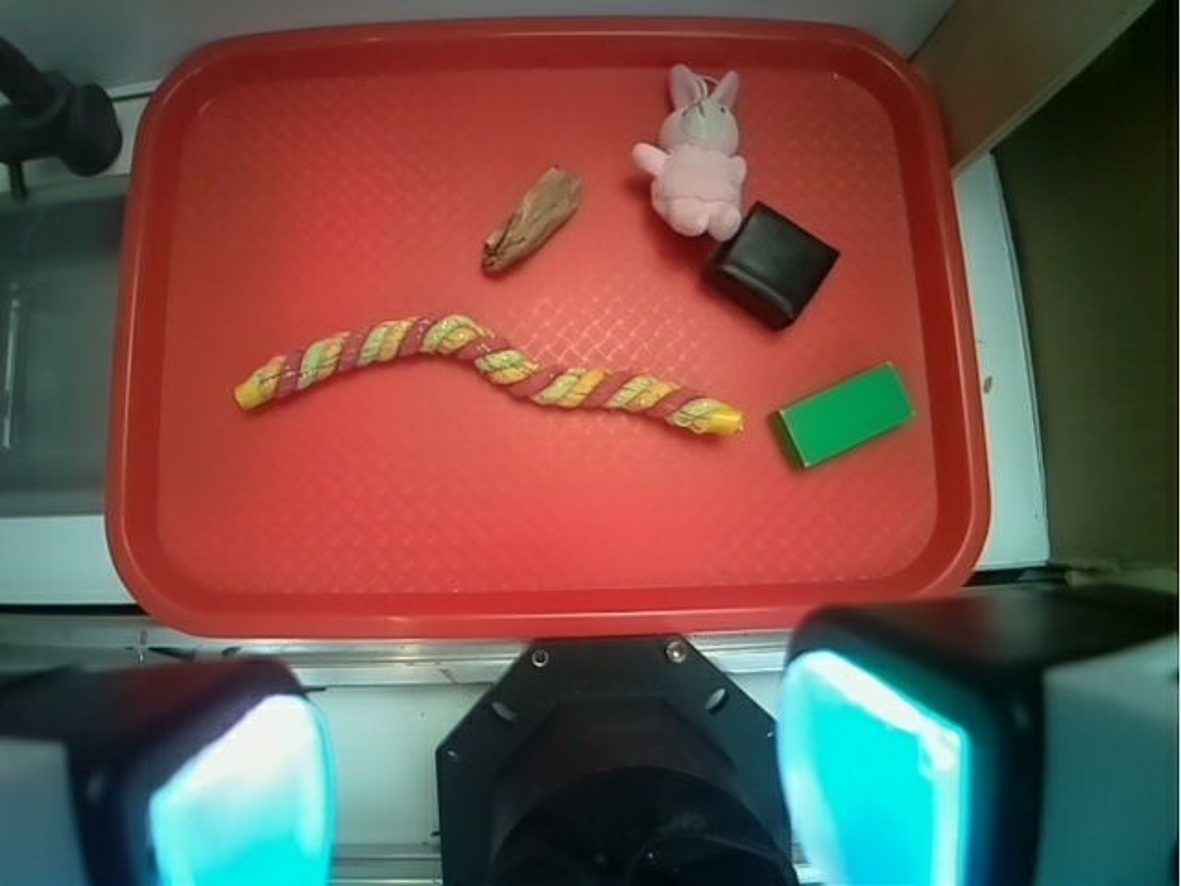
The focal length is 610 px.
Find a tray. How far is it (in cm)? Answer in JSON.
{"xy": [333, 203], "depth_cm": 29.9}
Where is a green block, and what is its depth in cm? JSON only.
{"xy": [842, 414], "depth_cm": 29.0}
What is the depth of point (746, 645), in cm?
28.2
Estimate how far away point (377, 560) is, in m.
0.28
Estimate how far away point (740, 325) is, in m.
0.30
